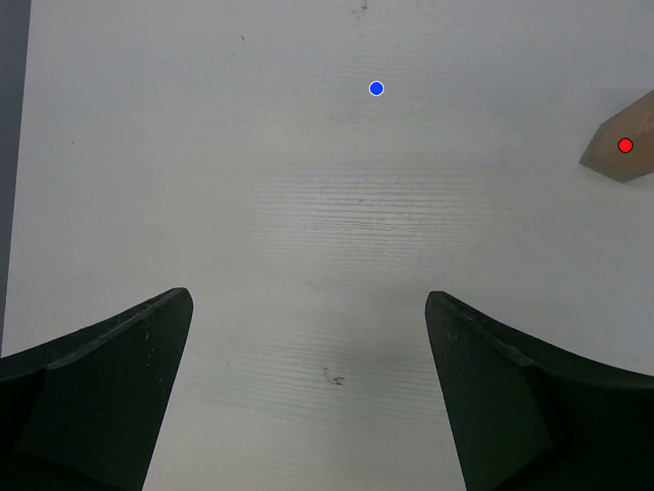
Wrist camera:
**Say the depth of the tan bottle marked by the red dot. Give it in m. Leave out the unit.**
0.222

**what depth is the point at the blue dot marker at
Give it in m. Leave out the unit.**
0.289

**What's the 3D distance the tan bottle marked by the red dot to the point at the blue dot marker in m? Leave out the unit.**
0.159

